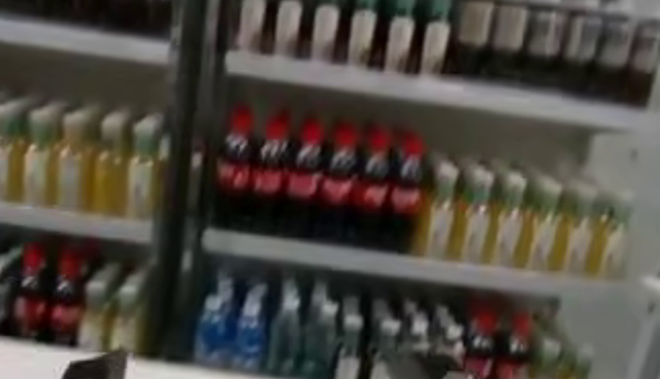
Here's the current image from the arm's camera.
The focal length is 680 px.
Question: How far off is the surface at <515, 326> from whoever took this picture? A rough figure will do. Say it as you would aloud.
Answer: One hundred forty-nine centimetres.

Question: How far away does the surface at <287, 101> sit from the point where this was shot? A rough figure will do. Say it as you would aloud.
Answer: One hundred sixty-three centimetres.

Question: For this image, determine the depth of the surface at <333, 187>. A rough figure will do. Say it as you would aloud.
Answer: One hundred forty centimetres.

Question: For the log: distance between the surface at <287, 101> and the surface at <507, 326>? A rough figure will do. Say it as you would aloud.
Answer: Seventy-one centimetres.

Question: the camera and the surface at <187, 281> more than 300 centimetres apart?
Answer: No.

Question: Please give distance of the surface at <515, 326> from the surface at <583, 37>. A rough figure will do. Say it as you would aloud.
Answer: Sixty centimetres.

